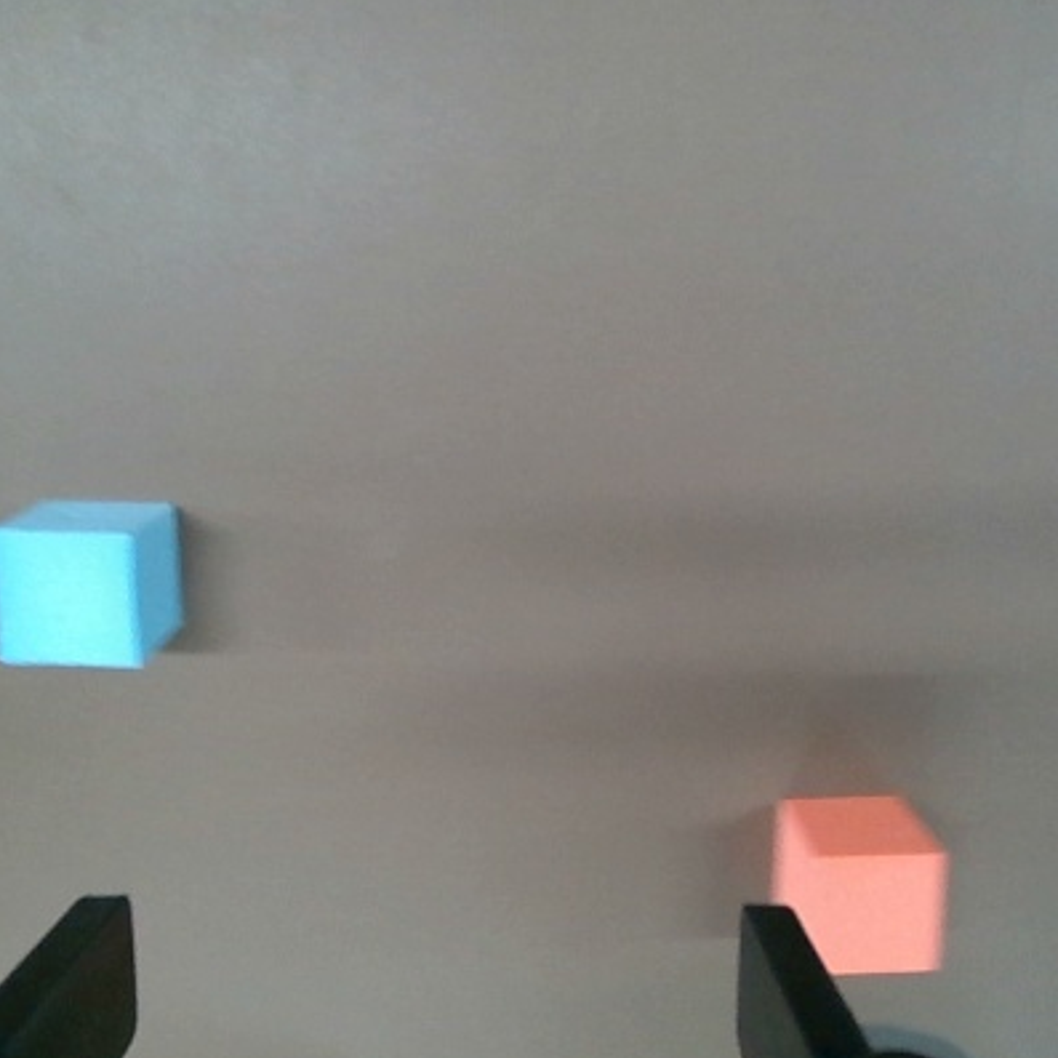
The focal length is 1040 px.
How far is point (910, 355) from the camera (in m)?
0.473
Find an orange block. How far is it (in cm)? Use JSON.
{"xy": [859, 883], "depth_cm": 47.7}
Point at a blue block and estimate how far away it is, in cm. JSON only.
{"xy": [81, 584], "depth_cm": 43.2}
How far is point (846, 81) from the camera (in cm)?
44.4
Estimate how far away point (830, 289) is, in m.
0.466
